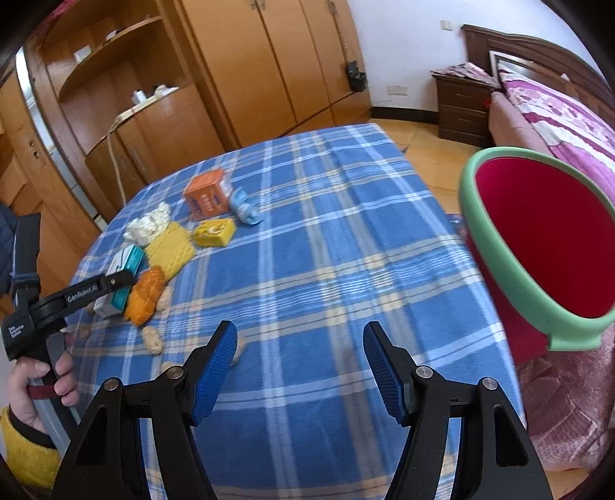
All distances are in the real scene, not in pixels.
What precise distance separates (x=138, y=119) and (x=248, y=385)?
0.905 meters

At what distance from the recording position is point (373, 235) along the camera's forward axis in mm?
192

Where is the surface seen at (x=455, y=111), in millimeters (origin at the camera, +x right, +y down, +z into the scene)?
(1074, -1064, 1152)

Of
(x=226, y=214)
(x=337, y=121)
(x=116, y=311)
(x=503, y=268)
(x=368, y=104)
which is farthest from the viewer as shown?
(x=368, y=104)

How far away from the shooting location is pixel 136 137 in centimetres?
60.9

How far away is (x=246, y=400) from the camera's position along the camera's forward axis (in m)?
0.130

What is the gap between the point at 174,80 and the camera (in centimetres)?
64.1

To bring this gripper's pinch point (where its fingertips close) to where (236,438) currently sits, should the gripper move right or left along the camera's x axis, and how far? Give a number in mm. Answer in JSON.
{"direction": "left", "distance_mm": 42}

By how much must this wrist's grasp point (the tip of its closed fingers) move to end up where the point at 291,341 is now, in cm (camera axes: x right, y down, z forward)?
(-0.8, 1.5, 2.2)

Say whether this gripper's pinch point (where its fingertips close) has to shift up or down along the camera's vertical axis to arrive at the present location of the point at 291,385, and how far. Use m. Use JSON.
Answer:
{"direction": "down", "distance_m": 0.038}

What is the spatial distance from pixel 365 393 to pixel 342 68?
183.6cm

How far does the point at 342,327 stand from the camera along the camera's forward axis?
149 mm

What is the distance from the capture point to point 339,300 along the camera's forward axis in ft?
0.532

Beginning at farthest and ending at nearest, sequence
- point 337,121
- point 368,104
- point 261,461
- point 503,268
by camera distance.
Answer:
point 368,104, point 337,121, point 503,268, point 261,461

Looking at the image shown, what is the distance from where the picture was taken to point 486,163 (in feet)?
0.631

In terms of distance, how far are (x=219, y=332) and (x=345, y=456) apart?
3.76 inches

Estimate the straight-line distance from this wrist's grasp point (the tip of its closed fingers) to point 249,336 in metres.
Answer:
0.052

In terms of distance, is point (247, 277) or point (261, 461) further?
point (247, 277)

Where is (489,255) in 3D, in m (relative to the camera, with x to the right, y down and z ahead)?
(0.142, -0.006, 0.139)

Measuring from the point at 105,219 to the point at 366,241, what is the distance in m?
1.262

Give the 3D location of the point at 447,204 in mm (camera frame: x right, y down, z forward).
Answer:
(696, -280, 958)

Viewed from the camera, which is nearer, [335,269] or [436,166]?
[335,269]

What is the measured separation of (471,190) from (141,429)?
342 millimetres

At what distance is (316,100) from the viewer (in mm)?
1145

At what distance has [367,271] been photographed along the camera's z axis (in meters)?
0.172

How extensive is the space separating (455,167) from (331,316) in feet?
4.777

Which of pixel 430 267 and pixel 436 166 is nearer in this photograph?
pixel 430 267
